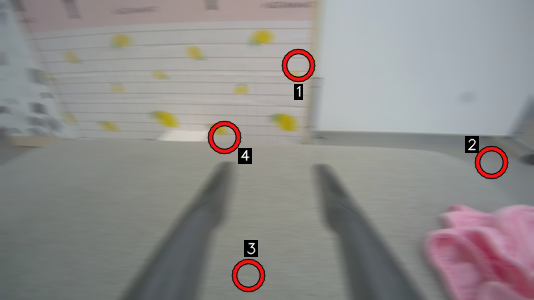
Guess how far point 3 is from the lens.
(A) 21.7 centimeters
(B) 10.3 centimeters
A
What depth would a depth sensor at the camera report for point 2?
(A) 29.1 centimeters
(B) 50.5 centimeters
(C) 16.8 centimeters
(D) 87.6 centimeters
D
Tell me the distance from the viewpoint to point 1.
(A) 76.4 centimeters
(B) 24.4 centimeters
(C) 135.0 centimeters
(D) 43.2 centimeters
A
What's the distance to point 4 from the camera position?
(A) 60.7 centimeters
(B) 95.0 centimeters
B
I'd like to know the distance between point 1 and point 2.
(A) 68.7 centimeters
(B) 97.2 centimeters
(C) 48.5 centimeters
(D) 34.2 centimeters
B
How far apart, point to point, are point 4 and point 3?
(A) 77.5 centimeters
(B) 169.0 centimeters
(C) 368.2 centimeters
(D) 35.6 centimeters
A
